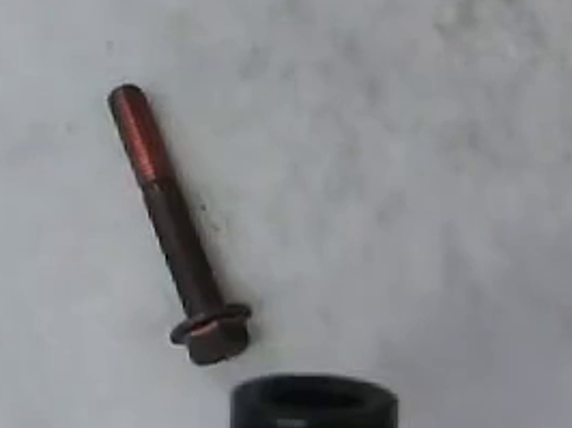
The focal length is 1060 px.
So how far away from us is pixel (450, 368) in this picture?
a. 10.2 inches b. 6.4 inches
a
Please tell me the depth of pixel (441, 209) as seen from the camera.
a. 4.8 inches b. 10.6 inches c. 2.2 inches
b
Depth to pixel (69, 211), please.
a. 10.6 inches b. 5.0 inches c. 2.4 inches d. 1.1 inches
a
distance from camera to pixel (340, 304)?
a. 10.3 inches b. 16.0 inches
a
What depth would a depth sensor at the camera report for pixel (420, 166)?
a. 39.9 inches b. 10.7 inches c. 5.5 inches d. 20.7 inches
b
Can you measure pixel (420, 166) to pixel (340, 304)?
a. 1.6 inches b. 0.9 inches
a
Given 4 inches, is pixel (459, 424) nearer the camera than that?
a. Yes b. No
b
